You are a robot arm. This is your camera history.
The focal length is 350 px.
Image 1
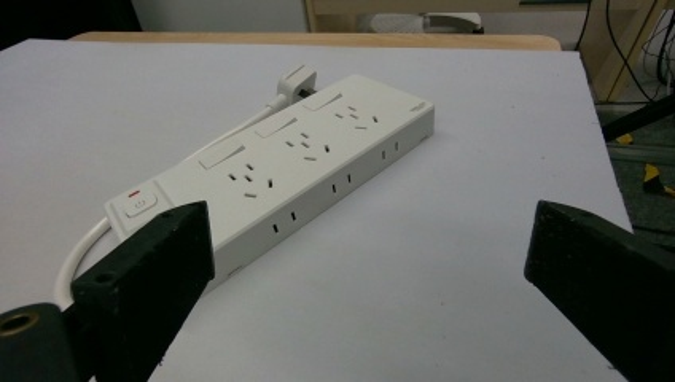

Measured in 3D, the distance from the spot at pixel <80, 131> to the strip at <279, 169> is 0.247 m.
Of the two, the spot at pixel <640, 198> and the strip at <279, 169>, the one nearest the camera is the strip at <279, 169>.
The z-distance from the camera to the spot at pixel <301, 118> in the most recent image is 0.251 m.
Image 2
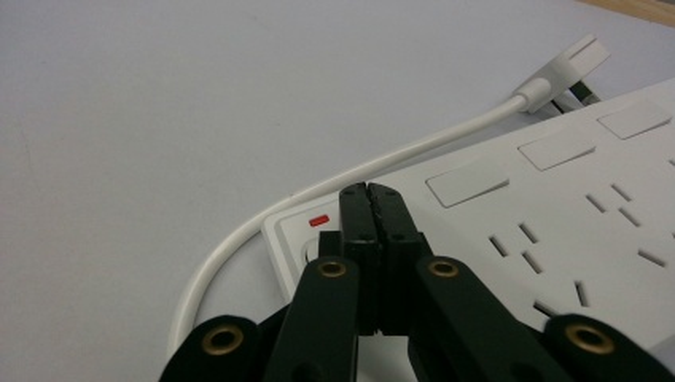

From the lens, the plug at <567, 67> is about 0.160 m away.
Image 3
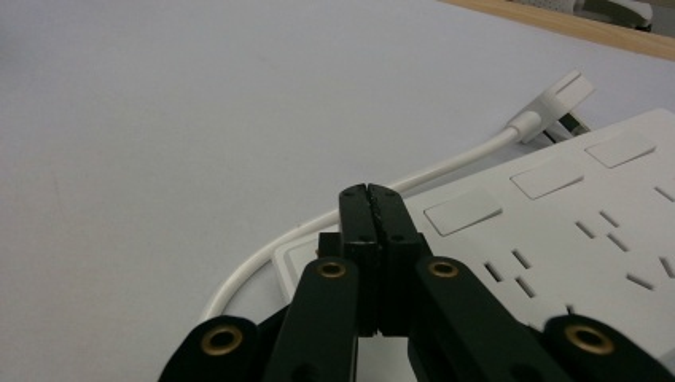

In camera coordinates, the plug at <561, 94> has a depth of 0.172 m.
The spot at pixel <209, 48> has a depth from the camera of 0.280 m.
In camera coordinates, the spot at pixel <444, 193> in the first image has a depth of 0.216 m.
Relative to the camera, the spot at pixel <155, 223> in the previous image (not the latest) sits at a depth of 0.147 m.
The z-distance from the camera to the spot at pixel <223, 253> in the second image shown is 0.134 m.
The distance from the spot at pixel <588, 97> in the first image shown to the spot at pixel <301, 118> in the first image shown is 0.227 m.
